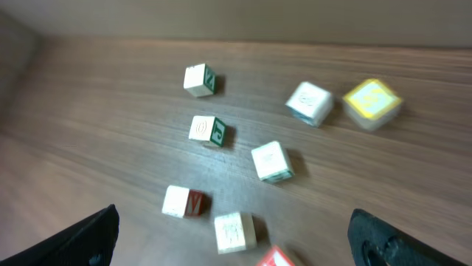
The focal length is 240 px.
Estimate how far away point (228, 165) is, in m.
0.285
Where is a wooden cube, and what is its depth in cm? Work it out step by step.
Position in the image: (310, 103)
Edges: (294, 92), (327, 115)
Size in the image = √((327 − 294)² + (115 − 92)²) = 40 px
Real size ≈ 4.2 cm
Depth = focal length × real size ÷ size in the image = 240 × 4.2 ÷ 40 = 25.2 cm
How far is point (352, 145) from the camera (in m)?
0.234
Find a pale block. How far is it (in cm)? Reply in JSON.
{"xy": [274, 169], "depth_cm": 22.9}
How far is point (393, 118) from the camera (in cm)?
22.6
